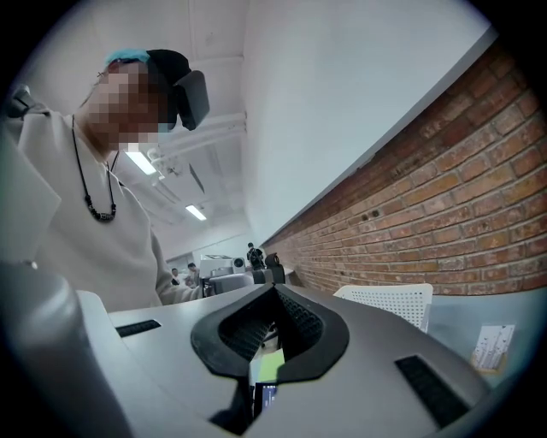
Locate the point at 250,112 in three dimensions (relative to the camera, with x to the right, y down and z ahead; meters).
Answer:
(-0.256, -1.196, 1.165)

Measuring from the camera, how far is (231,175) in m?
2.886

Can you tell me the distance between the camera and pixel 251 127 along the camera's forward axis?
129.9 centimetres

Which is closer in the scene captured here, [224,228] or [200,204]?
[200,204]

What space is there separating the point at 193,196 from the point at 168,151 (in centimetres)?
130.3

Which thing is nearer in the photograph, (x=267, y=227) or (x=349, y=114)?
(x=349, y=114)

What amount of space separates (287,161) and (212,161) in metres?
2.008

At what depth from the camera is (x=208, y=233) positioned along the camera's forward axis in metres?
4.412

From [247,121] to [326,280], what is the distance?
2.031 meters

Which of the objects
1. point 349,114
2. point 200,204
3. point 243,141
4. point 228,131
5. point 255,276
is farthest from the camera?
point 200,204

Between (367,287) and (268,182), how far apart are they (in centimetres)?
127.6

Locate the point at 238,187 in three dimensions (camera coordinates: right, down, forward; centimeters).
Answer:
(-101.7, -93.4, 349.9)

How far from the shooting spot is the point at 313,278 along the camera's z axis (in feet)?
4.709

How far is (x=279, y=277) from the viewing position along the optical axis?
147.3cm

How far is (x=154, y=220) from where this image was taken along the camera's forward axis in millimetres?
3466

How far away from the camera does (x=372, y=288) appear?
1.222 feet

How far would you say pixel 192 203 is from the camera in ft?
8.880
